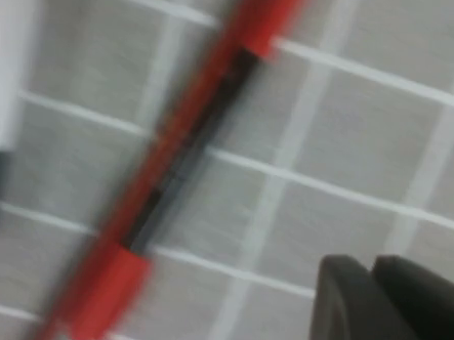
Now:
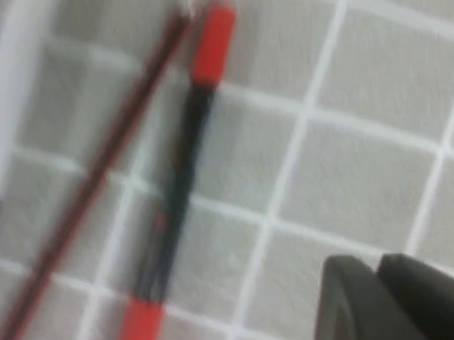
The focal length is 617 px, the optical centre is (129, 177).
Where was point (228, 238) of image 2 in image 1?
[241, 184]
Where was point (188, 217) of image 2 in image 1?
[203, 165]
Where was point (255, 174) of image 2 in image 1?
[274, 123]
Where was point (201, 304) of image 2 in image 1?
[211, 245]
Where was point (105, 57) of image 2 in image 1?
out of view
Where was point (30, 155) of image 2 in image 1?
[41, 100]
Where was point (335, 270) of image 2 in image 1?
on the gripper
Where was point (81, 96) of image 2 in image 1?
[95, 39]
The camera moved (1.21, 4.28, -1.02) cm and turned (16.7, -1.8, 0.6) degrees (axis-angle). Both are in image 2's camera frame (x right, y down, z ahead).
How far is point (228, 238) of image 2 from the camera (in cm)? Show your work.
Same point in image 1: (241, 184)
Lens distortion: small
Without the rotation = (241, 184) rotated by (-16.7, 1.8, -0.6) degrees = (268, 369)
Shift in y = 369 - 238 = 131 px
Pixels from centre = 369 - 177 = 192 px
Depth = (focal length * move down - pixels from centre * move ahead) / shift = (617 * 4.28 - 192 * (-1.02)) / 131 = (2640.76 - (-195.84)) / 131 = 2836.6 / 131 = 21.7 cm
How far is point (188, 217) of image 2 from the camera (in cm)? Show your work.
Same point in image 1: (203, 165)
Lens distortion: small
Without the rotation = (203, 165) rotated by (-16.7, 1.8, -0.6) degrees = (227, 349)
Shift in y = 349 - 217 = 132 px
Pixels from centre = 349 - 177 = 172 px
Depth = (focal length * move down - pixels from centre * move ahead) / shift = (617 * 4.28 - 172 * (-1.02)) / 132 = (2640.76 - (-175.44)) / 132 = 2816.2 / 132 = 21.3 cm
